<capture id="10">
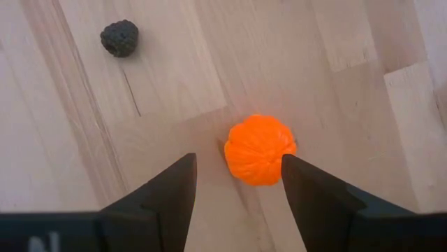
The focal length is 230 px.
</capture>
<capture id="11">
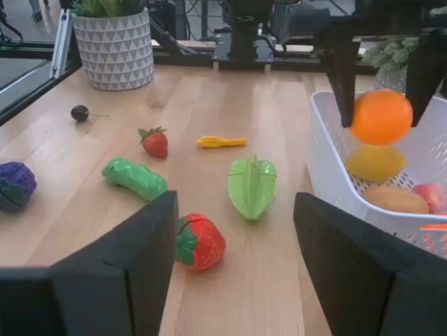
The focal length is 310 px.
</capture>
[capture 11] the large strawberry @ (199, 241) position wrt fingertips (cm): 1.5 left / 8.9 down / 11.2 forward
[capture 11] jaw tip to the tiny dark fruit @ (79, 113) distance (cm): 41.7
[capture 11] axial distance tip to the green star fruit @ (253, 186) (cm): 18.1
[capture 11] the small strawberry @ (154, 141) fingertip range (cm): 29.1
